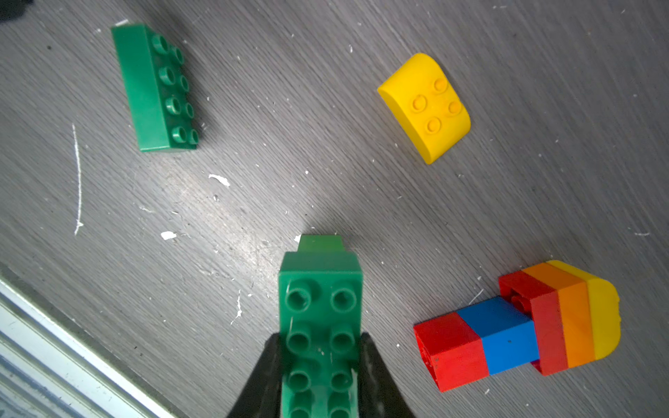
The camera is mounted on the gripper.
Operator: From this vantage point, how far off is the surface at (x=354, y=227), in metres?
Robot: 0.182m
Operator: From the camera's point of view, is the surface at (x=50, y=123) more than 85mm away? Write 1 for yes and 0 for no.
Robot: 1
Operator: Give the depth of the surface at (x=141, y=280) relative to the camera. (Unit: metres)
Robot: 0.190m
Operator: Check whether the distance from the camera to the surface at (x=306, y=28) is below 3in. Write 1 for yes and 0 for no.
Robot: 0
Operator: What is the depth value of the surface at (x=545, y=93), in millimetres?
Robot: 164mm
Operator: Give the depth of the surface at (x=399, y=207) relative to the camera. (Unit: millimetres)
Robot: 179mm
